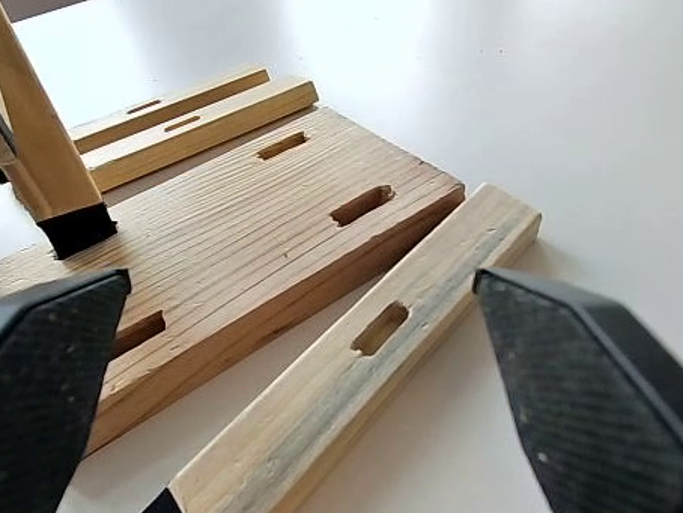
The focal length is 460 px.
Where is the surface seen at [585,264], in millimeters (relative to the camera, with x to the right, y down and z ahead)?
(117, 4, 229)

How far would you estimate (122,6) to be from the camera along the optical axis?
68.3 cm

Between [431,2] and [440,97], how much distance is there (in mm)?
219

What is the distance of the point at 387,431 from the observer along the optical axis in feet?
0.59

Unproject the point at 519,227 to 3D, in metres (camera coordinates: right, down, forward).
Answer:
(0.085, -0.014, 0.224)

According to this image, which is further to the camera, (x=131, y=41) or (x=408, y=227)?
(x=131, y=41)

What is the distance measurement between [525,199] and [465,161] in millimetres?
51

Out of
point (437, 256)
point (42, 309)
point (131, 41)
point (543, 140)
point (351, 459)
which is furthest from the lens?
point (131, 41)

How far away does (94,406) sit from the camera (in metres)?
0.08

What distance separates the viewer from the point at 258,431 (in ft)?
0.55

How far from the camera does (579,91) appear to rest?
1.125 ft

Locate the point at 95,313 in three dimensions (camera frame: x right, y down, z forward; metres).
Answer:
(-0.047, 0.011, 0.085)

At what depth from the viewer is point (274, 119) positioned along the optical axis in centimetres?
36.3

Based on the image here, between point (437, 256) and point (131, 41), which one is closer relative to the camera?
point (437, 256)

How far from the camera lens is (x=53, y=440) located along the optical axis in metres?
0.07

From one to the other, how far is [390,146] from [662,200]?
14.7 cm

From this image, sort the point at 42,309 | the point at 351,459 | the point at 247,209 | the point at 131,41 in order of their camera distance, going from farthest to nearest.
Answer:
the point at 131,41 > the point at 247,209 > the point at 351,459 > the point at 42,309

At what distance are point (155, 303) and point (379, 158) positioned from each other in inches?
5.95

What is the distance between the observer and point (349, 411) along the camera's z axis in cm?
17.0

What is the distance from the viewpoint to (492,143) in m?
0.31

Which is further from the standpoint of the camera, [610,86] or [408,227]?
[610,86]

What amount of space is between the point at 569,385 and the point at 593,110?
0.31 meters

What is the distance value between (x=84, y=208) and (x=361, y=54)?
0.31 metres
